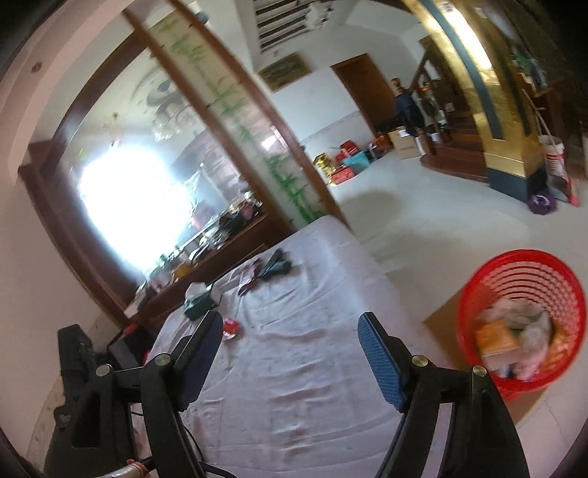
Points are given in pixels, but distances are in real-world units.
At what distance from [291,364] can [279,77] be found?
4.743 metres

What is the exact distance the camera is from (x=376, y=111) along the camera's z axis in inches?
150.39

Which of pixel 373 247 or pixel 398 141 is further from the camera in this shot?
pixel 398 141

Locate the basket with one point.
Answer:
(522, 316)

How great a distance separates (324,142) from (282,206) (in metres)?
3.570

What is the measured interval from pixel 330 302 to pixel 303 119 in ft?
14.396

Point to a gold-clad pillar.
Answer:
(489, 92)

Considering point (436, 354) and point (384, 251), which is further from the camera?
point (384, 251)

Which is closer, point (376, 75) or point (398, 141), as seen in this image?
point (398, 141)

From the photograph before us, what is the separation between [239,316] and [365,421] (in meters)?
0.472

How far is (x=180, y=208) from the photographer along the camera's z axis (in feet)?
5.806

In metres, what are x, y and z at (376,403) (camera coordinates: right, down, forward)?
(0.110, 0.190, 0.224)

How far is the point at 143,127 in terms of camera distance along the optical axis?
6.232ft

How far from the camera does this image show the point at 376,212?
7.655 ft

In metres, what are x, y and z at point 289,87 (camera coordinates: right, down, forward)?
(0.003, -3.246, 3.550)

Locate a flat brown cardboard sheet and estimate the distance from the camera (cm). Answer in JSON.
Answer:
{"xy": [447, 316], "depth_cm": 37.9}

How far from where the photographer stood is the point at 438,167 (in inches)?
82.77

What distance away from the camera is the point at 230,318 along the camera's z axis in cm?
64.1

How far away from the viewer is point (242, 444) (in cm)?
26.8

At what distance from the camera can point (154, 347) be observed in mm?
785
